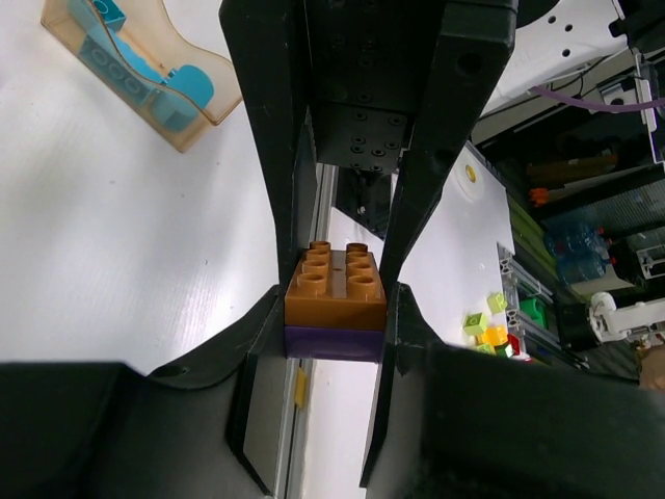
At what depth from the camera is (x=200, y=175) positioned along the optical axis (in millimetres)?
410

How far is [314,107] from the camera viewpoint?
0.540 feet

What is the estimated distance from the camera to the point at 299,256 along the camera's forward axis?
172mm

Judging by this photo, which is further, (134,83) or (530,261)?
(530,261)

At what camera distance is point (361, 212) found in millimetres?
565

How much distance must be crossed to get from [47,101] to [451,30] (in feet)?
1.135

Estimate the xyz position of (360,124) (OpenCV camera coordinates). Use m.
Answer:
(0.011, -0.053, 0.169)

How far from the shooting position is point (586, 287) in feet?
14.387

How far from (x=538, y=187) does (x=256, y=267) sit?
4440 millimetres

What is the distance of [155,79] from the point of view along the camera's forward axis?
1.192 ft

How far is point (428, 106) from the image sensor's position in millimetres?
127

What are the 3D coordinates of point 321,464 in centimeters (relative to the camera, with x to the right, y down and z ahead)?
(-1.1, 20.9, 40.2)

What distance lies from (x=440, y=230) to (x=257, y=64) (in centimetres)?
65.3

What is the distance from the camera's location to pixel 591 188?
3.969 m

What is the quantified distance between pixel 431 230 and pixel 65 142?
0.554 m

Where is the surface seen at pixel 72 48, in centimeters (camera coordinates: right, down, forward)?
(-22.6, -17.8, 35.1)

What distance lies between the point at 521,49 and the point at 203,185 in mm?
350

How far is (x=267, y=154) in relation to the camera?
0.483ft

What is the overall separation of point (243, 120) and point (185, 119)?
0.111 m

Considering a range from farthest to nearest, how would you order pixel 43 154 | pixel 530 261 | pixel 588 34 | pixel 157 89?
pixel 530 261
pixel 588 34
pixel 157 89
pixel 43 154

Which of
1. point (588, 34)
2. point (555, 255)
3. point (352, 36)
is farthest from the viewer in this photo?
point (555, 255)

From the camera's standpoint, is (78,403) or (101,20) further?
(101,20)

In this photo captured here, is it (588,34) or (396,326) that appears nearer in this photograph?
(396,326)
